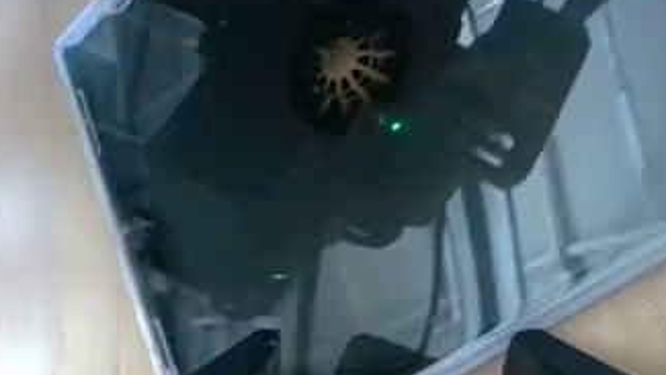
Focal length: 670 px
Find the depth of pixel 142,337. That's 14.8 centimetres.
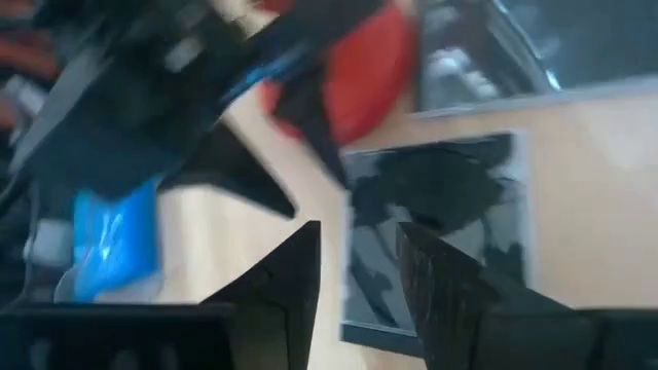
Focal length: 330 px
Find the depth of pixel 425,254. That's 8.1 centimetres.
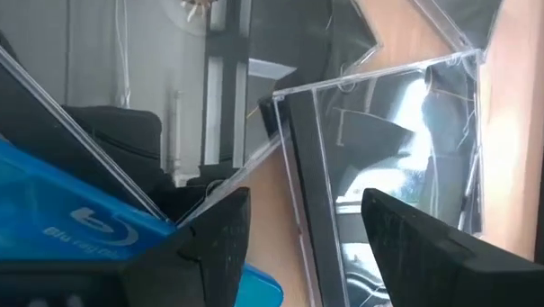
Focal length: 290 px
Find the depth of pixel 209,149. That's 11.3 centimetres.
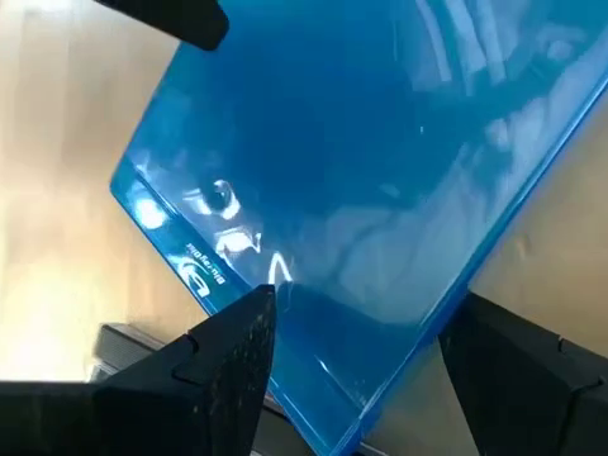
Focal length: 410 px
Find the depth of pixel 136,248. That's 14.9 centimetres.
